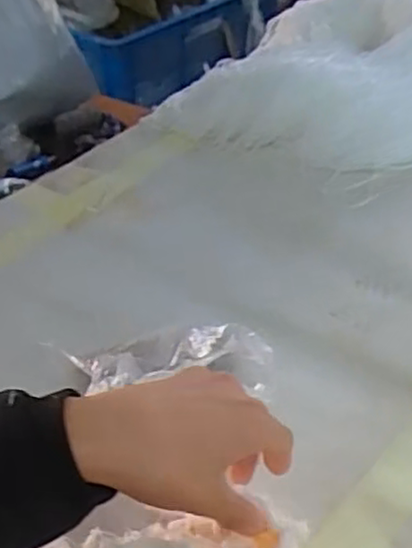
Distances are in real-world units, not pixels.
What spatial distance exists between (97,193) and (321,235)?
247 mm

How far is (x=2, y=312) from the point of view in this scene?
0.646 metres

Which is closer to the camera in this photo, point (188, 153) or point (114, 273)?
point (114, 273)

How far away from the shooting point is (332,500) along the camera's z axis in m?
0.478

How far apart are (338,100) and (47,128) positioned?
499 mm

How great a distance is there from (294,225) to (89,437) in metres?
0.467

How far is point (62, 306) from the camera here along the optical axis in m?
0.650

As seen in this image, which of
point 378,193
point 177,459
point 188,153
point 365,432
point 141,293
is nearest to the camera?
point 177,459

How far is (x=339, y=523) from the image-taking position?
462 mm

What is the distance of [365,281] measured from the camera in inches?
26.09

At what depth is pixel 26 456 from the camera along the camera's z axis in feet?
1.080

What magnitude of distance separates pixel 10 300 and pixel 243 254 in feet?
0.761

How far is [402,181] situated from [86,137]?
0.541 meters

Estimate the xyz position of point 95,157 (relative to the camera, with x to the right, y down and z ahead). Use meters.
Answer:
(-0.132, -0.132, 0.850)

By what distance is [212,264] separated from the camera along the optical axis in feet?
2.242

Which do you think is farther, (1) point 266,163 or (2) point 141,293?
(1) point 266,163

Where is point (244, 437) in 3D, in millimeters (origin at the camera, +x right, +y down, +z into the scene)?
(20, 85, 352)

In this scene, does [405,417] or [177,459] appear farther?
[405,417]

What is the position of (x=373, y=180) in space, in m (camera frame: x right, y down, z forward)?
(0.181, -0.095, 0.812)

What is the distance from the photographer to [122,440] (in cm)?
33.0

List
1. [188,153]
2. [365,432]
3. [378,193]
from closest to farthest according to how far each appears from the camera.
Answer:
[365,432]
[378,193]
[188,153]

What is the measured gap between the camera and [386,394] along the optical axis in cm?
56.7

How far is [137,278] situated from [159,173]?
0.639ft
